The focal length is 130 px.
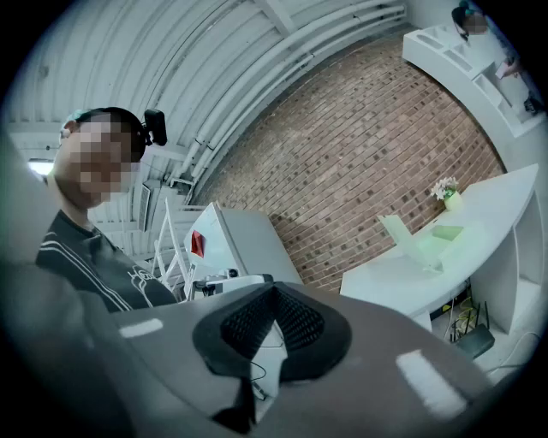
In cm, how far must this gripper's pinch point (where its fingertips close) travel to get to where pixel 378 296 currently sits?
60.0

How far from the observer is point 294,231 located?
1092mm

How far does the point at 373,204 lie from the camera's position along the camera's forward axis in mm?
771

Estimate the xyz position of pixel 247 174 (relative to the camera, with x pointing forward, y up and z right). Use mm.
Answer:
(1361, 474, -283)

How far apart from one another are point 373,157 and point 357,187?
25.9 centimetres

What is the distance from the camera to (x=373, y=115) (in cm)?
70.3

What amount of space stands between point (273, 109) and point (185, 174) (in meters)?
1.458

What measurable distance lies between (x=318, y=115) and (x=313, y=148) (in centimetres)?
34.0

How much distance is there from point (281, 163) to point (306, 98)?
72.9 cm

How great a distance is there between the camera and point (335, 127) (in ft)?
2.875

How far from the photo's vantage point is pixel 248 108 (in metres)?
1.122

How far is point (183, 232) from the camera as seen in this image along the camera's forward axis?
1.211 metres

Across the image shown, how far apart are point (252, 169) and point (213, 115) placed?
69.8 cm

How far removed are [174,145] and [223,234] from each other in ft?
5.400

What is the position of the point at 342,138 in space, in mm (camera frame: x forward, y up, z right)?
(858, 632, 537)

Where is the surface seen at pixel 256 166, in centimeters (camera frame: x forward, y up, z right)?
(129.8, 54.4, -18.2)

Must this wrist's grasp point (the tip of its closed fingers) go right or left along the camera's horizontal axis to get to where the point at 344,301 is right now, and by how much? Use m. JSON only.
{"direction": "right", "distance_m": 0.051}

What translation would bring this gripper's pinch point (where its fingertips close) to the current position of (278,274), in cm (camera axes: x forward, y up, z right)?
(71.9, -32.0, 3.9)

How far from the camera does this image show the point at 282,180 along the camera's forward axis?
114.5 centimetres

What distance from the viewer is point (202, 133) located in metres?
1.137

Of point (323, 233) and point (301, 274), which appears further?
point (301, 274)

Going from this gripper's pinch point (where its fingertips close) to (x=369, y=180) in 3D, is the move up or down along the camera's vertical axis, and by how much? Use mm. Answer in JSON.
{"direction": "up", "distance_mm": 324}

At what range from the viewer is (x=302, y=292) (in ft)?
0.284

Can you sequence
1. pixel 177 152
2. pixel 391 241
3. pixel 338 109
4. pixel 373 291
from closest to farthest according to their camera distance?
pixel 373 291 < pixel 391 241 < pixel 338 109 < pixel 177 152

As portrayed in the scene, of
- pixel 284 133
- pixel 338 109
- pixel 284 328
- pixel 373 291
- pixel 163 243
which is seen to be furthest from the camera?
pixel 163 243

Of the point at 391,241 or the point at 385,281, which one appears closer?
the point at 385,281
